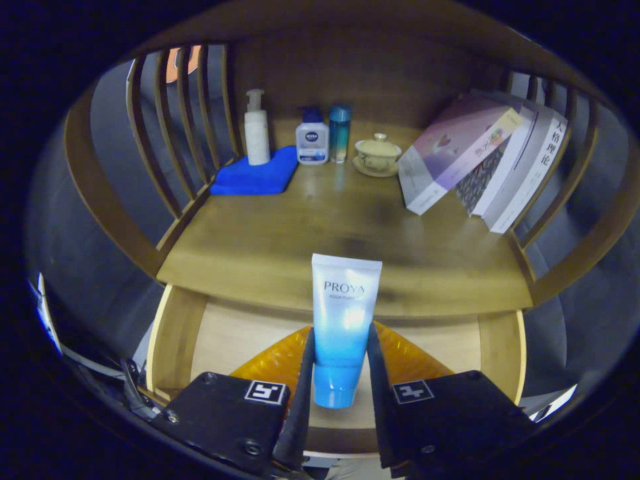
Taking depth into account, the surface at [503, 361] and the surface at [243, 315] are 42.1 centimeters apart.
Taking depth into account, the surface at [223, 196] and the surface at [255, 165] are 9.7 centimeters apart.
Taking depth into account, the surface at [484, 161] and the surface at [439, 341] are 33.9 centimeters apart.
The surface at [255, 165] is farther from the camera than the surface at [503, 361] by 20.6 centimeters.
